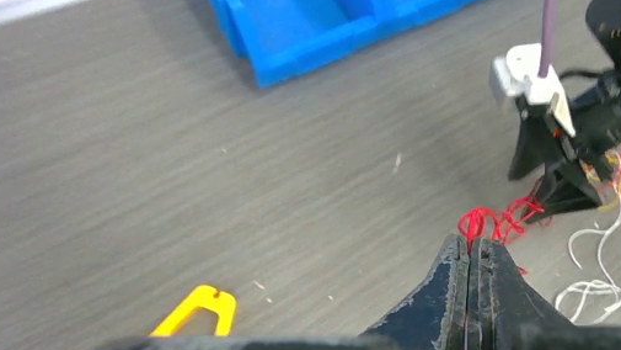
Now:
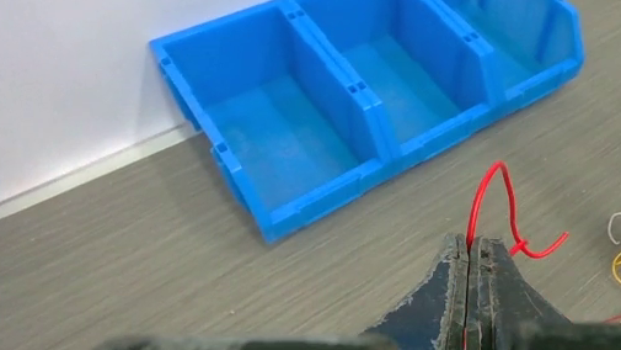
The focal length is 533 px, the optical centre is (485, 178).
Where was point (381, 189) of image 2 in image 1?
[371, 49]
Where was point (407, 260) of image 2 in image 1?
[394, 120]
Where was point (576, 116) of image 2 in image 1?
[561, 3]
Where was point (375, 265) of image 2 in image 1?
[364, 121]
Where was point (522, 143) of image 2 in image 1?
[508, 22]
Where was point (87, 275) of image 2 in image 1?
[72, 101]
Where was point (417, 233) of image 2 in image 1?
[404, 95]
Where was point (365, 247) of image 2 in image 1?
[354, 103]
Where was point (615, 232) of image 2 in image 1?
hidden
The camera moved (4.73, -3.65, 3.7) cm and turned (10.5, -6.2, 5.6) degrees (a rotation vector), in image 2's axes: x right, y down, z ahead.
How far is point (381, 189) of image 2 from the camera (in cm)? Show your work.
In image 1: (371, 49)
Lens distortion: small
Corrected for the turn = (371, 49) rotated by (-10.5, 6.2, -5.6) degrees = (425, 159)
Disparity in x = 425 - 381 = 44 px
Pixels from centre = 425 - 485 = -60 px
Depth = (focal length * move right - pixels from centre * move ahead) / disparity = (533 * 4.73 - (-60) * 3.7) / 44 = (2521.09 - (-222)) / 44 = 2743.09 / 44 = 62.3 cm
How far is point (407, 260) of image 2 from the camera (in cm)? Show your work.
In image 1: (394, 120)
Lens distortion: small
Corrected for the turn = (394, 120) rotated by (-10.5, 6.2, -5.6) degrees = (452, 224)
Disparity in x = 452 - 407 = 45 px
Pixels from centre = 452 - 485 = -33 px
Depth = (focal length * move right - pixels from centre * move ahead) / disparity = (533 * 4.73 - (-33) * 3.7) / 45 = (2521.09 - (-122.1)) / 45 = 2643.19 / 45 = 58.7 cm
